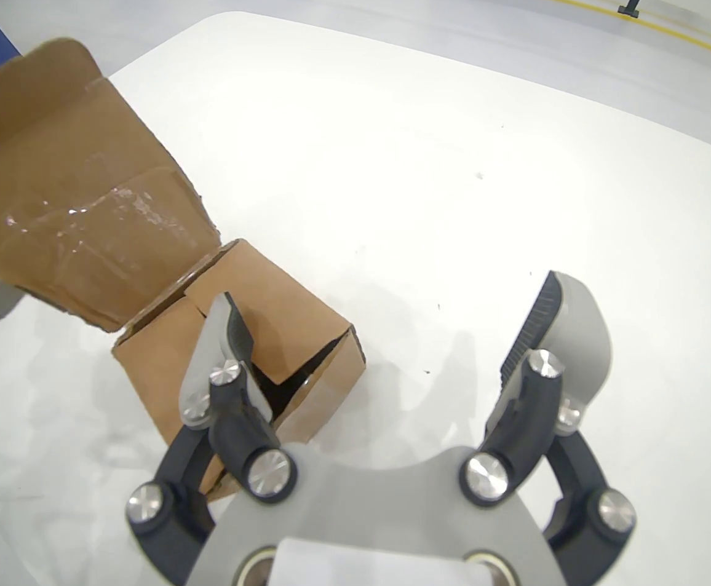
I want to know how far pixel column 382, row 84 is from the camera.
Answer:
33.4 centimeters or so.
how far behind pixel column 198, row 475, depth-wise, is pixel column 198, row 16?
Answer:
Depth difference is 191.1 centimeters.
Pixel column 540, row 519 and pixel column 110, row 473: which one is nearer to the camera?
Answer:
It's pixel column 540, row 519.
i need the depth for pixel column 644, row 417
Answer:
About 16.8 centimeters.
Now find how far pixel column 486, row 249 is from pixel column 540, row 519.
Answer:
It comes to 17.5 centimeters.
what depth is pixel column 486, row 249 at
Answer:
Somewhere near 22.9 centimeters.
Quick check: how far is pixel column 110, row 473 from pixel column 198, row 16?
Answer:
It's about 295.3 centimeters.
